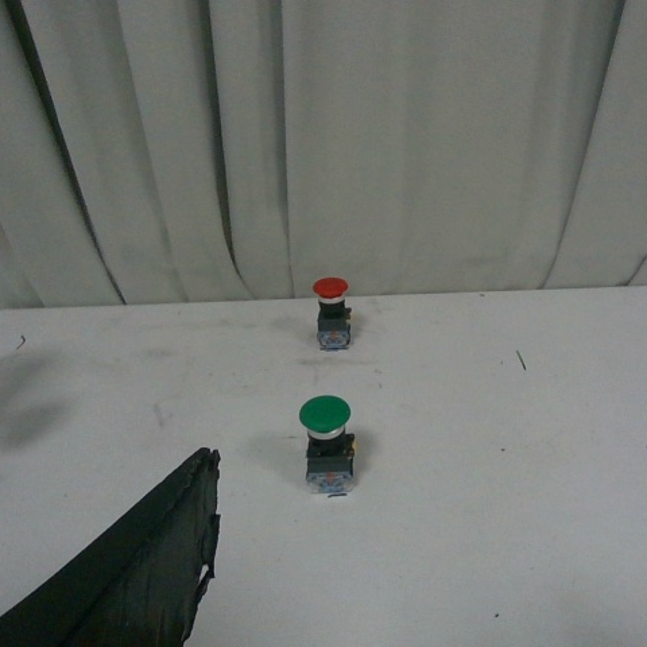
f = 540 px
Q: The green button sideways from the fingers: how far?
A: left: 4.4 cm
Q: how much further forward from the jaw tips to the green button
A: 23.6 cm
